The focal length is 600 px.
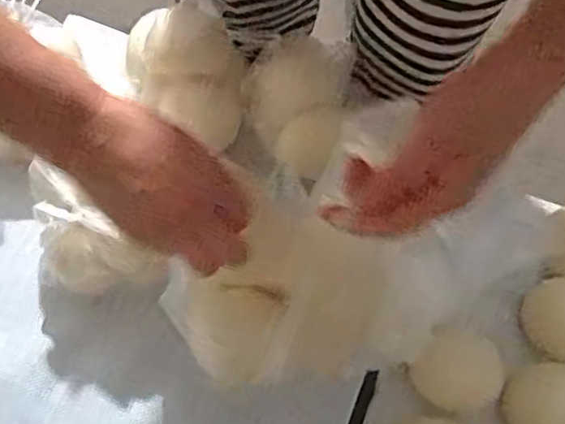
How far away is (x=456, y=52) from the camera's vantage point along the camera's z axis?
25.77 inches

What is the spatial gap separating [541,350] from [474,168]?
0.39 m

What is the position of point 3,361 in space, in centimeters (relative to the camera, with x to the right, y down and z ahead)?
(-29.0, 15.5, 57.7)

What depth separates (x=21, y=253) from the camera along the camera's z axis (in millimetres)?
630

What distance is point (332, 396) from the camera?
1.903 ft

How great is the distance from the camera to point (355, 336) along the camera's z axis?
54.0 centimetres

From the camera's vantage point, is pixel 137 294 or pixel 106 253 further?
pixel 137 294

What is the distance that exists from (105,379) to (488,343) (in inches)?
15.36

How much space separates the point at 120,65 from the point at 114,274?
402mm

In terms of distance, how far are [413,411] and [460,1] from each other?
1.308 ft

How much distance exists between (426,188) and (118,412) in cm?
38.1

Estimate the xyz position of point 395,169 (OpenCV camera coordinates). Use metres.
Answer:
(0.061, -0.022, 0.358)

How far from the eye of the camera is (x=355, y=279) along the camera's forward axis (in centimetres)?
55.5

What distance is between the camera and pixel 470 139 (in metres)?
0.34

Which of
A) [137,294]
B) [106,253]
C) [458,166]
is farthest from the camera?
[137,294]

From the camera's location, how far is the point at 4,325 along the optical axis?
0.59m

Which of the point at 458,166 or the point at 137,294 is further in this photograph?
the point at 137,294

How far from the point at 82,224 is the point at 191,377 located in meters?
0.19

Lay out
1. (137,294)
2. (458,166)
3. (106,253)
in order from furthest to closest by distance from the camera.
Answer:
(137,294), (106,253), (458,166)

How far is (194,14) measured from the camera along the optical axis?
653 millimetres

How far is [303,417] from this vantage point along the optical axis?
1.866 feet

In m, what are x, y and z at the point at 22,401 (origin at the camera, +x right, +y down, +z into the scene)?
(-0.264, 0.193, 0.562)
